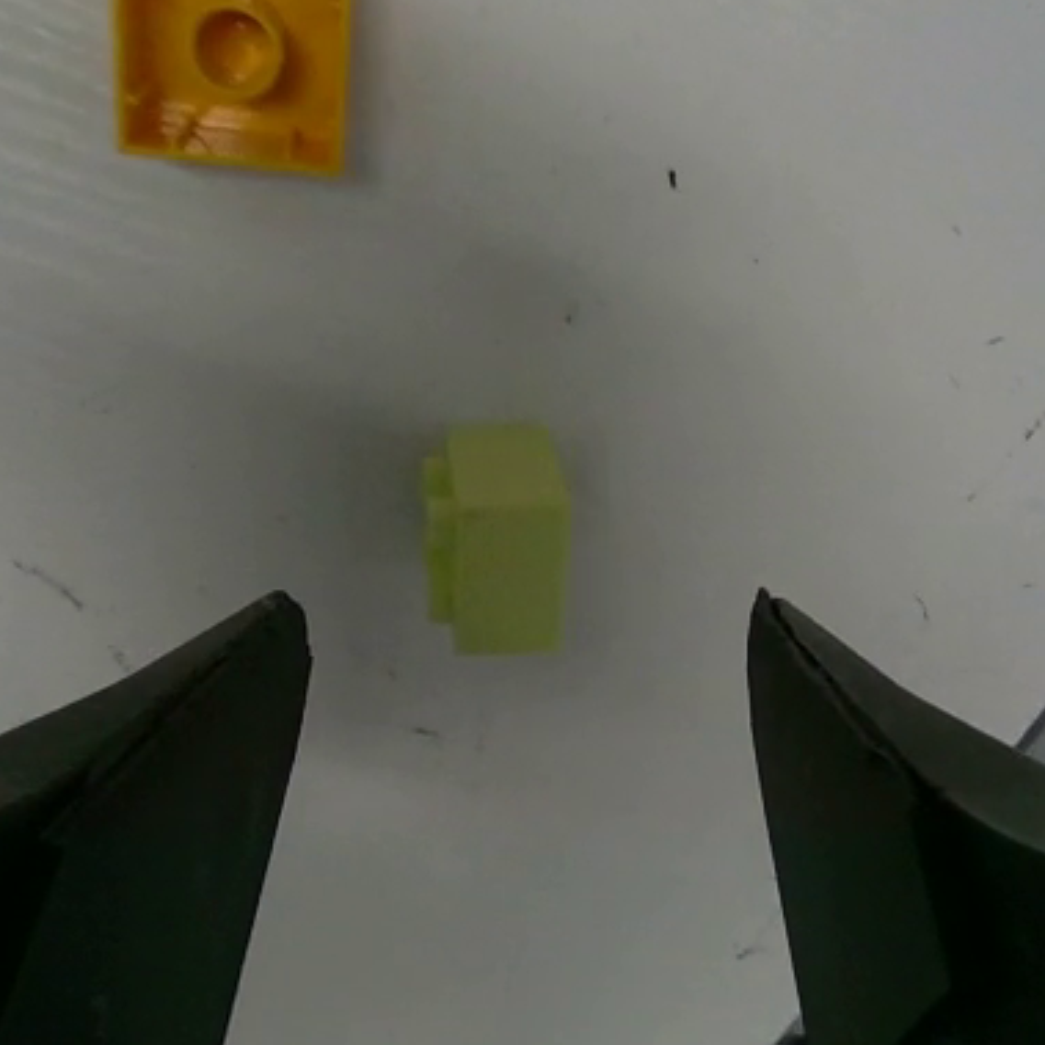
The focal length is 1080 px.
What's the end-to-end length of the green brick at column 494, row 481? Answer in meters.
approx. 0.042 m
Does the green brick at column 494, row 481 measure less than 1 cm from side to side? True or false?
false
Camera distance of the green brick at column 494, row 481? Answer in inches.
approx. 7.5 in
